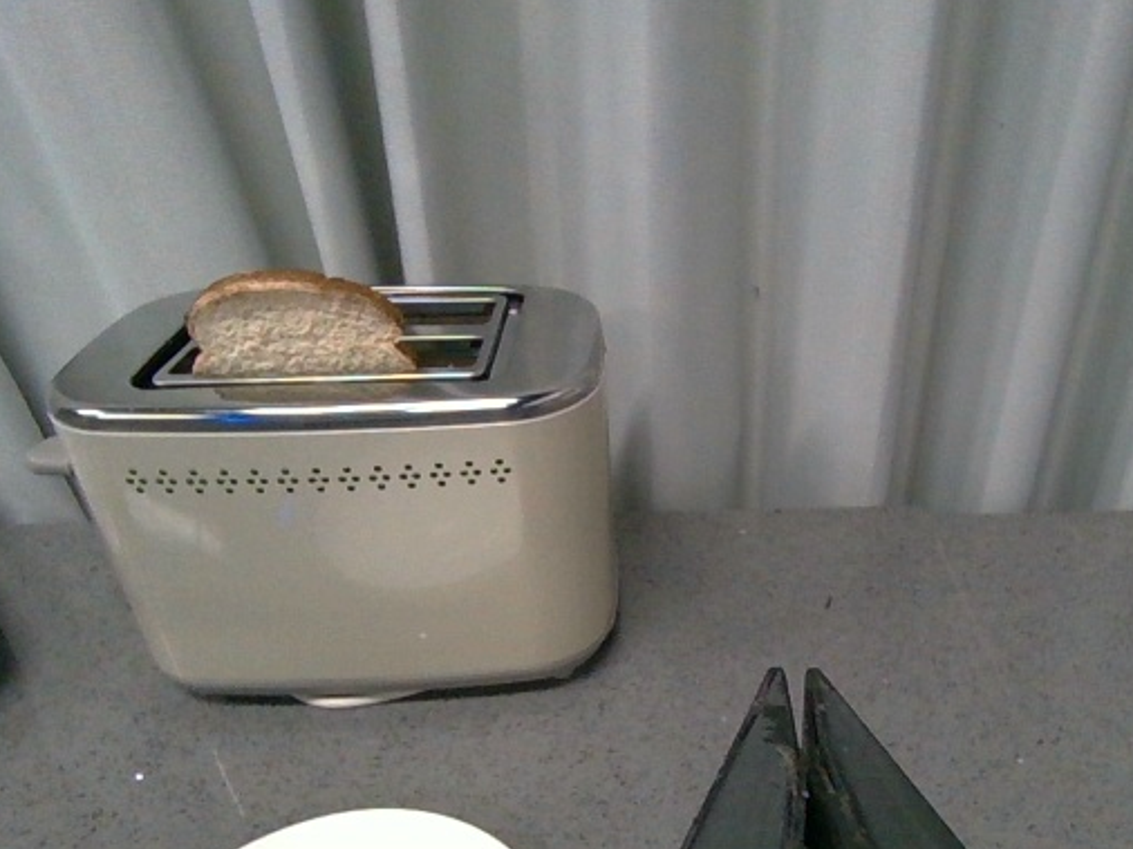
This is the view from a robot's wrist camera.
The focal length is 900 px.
The bread: how long? Report lengths in centimeters.
Answer: 9.2 centimetres
Give me the direct distance from the toaster at (345, 538) to the bread at (281, 323). Report lengths in centimeters.
Answer: 10.1 centimetres
Quick one: depth of the bread? Report lengths in centimeters.
Answer: 39.5 centimetres
